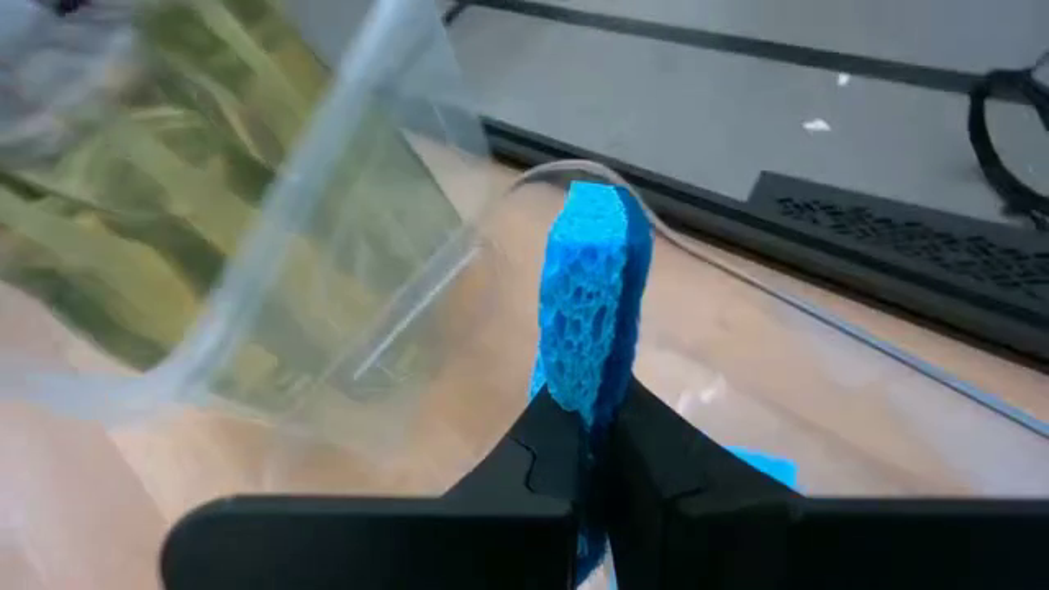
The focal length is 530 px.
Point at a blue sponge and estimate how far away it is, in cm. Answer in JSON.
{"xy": [599, 243], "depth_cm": 7.4}
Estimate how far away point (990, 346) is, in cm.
22.2
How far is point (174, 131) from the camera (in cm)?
17.7
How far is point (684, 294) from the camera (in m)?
0.280
